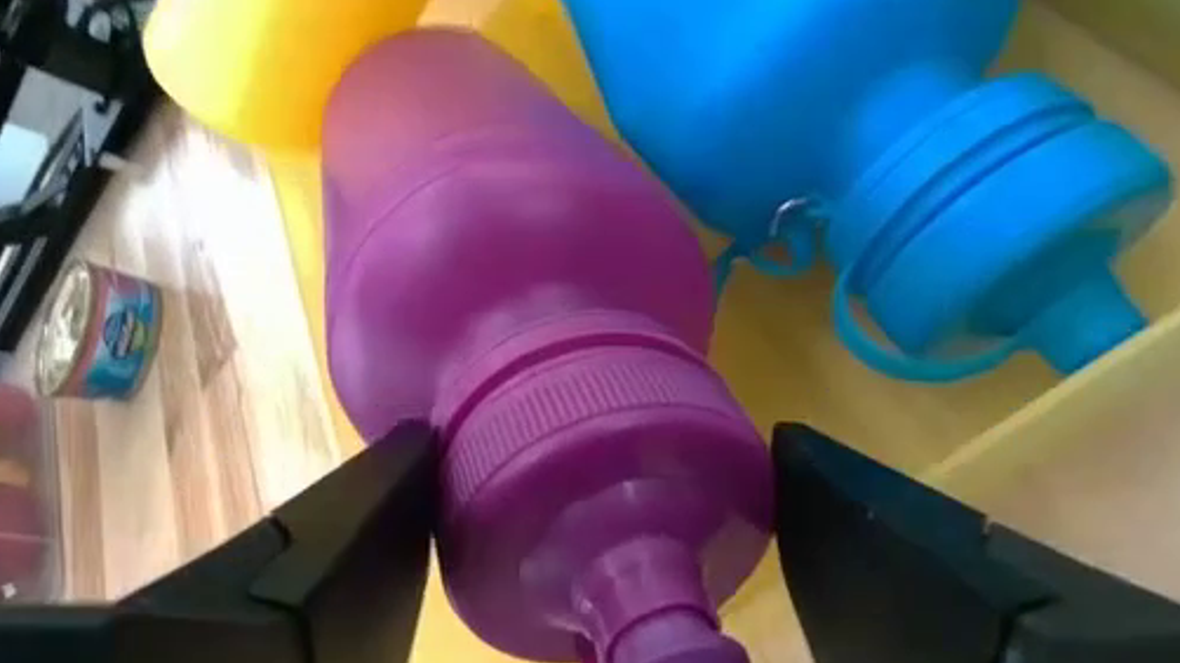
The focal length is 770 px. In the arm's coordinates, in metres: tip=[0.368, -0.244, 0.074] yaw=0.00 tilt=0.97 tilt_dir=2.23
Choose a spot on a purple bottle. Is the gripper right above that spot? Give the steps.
Purple bottle: pixel (541, 407)
Spot straight below the gripper: (602, 455)
Gap right in the picture ≈ 0.007 m (as if seen from straight overhead; perspective puts the point's pixel left of the landing spot)
Gap up in the picture ≈ 0.002 m
Picture right, in the arm's axes = (cos(yaw), sin(yaw)) = (cos(0.00), sin(0.00)) = (1.000, 0.000)
Picture up, in the arm's axes = (-sin(yaw), cos(yaw)) = (0.000, 1.000)
Move = gap right × picture right + gap up × picture up = 0.007 × (1.000, 0.000) + 0.002 × (0.000, 1.000) = (0.007, 0.002) m
Target = tip + move = (0.368, -0.244) + (0.007, 0.002) = (0.375, -0.242) m
Distance to move = √(0.007² + 0.002²) = 0.007 m
Lined up (within 0.02 m)? 0.007 < 0.02, so yes
